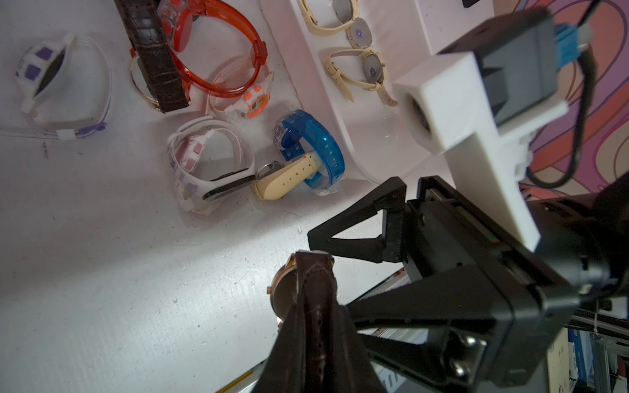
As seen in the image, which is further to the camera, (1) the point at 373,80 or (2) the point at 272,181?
(1) the point at 373,80

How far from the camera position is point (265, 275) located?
0.218 meters

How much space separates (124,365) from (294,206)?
17.6 centimetres

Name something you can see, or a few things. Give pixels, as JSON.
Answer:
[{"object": "watch", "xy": [313, 272]}]

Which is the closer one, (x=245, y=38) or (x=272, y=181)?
(x=272, y=181)

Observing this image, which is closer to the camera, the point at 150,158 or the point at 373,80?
the point at 150,158

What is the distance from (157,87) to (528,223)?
0.751ft

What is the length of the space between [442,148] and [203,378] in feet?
0.802

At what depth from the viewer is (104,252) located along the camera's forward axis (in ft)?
0.525

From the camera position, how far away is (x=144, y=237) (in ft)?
0.564

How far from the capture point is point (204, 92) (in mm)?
184

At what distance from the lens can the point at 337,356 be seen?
67 millimetres

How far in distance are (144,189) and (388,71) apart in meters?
0.311

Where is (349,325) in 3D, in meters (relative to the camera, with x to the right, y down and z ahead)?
(0.012, 0.045, 0.079)

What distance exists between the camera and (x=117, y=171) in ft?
0.542

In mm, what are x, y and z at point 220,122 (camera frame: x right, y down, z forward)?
(-82, -57, 190)

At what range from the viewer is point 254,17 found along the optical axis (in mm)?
220

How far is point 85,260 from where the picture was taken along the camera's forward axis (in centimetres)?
15.5
